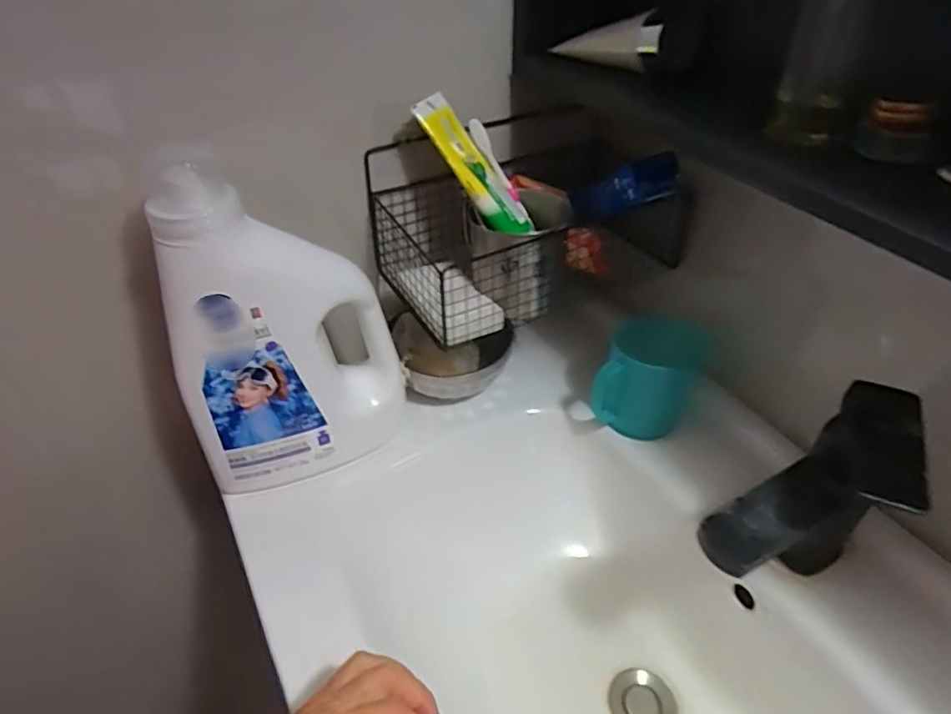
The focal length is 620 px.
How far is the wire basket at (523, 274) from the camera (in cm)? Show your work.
Edge pixels: (373, 255), (690, 189)
Physical span: about 31.6 cm
Apparent span = sqrt((690 - 373)^2 + (255 - 189)^2) = 324 px
Distance = focal length * physical span / apparent span = 620 * 31.6 / 324 = 60.5 cm
